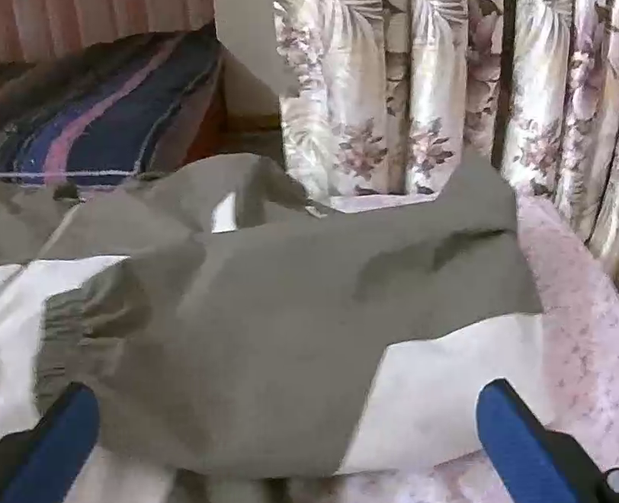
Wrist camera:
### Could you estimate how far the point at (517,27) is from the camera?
approx. 399 mm

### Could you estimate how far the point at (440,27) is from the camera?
approx. 374 mm

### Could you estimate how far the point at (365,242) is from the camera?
approx. 259 mm

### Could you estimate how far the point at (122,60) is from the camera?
approx. 2143 mm

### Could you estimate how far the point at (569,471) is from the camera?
approx. 69 mm

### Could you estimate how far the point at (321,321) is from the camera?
approx. 243 mm

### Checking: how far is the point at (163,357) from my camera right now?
approx. 247 mm

